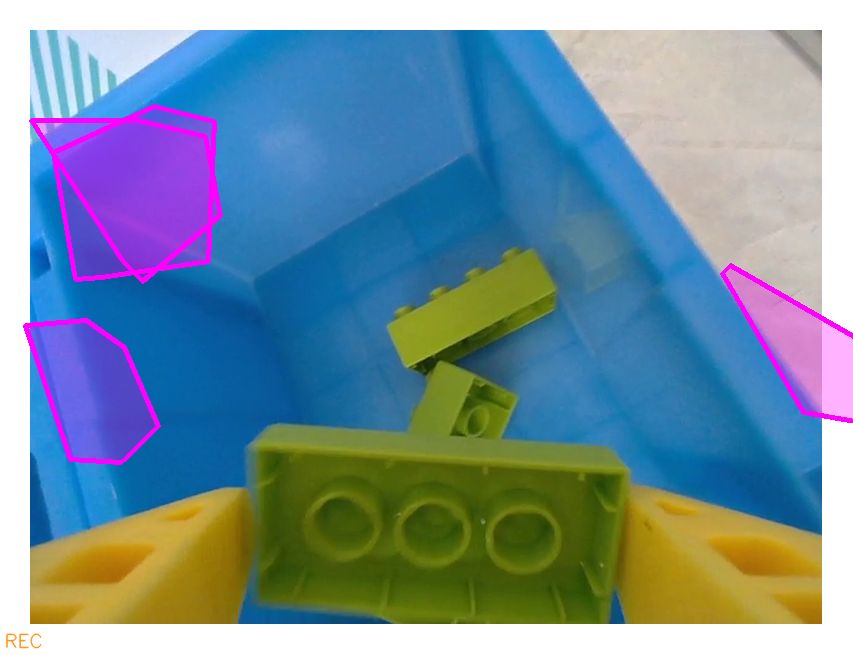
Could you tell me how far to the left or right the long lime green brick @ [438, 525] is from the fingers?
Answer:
0.2 centimetres to the right
